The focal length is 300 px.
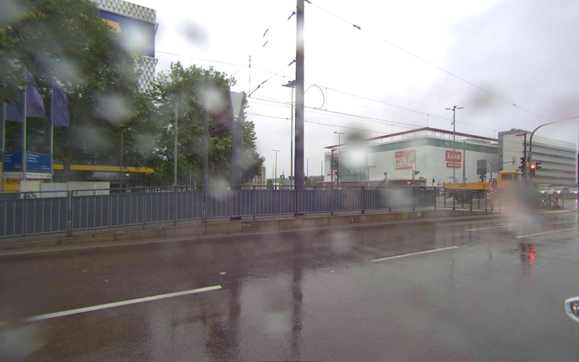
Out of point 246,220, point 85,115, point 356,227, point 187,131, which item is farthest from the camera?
point 187,131

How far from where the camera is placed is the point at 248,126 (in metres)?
39.1

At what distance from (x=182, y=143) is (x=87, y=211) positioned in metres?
36.4

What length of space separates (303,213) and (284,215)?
33.1 inches

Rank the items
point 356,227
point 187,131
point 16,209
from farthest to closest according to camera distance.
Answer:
point 187,131, point 356,227, point 16,209

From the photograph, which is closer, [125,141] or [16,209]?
[16,209]

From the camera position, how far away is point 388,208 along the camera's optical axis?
11.5 m

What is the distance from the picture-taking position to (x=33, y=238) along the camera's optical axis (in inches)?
237

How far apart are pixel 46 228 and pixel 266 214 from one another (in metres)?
5.24

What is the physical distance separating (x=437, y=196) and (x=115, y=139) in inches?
1335

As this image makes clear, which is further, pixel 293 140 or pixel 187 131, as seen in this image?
pixel 187 131

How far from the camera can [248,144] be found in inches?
1543

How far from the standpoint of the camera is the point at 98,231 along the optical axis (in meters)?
6.53

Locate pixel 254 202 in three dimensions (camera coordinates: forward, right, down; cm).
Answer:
(858, -107, 54)

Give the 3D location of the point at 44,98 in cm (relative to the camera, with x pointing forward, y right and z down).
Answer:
(3086, -2575, -849)

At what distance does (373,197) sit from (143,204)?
7690mm

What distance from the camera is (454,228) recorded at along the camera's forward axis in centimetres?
1380

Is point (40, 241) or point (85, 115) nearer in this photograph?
point (40, 241)

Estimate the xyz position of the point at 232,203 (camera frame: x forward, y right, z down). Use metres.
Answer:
(8.19, -1.64, 0.54)

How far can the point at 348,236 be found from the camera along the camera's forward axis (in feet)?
33.0

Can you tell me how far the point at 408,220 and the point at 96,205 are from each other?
9827 mm

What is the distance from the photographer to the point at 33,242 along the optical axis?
5.88 meters

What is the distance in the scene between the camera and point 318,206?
972cm
